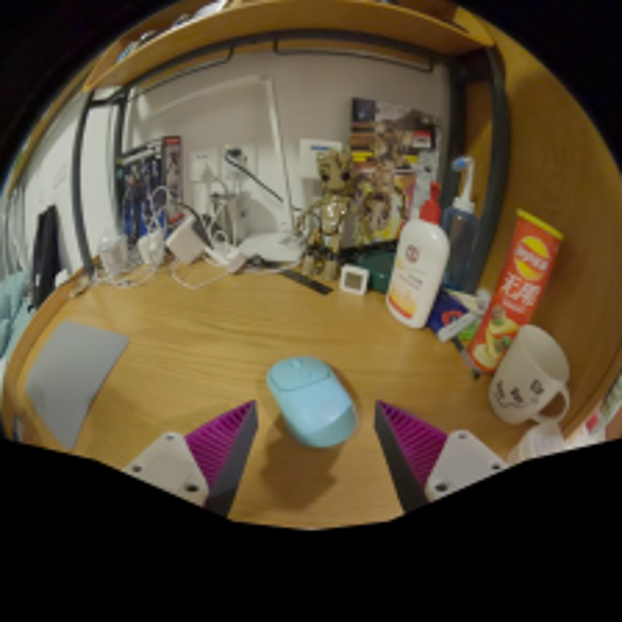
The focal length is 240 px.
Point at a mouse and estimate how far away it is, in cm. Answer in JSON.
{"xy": [315, 406], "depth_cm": 19.4}
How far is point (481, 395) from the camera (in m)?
0.232
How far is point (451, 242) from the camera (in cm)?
36.3
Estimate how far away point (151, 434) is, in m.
0.177
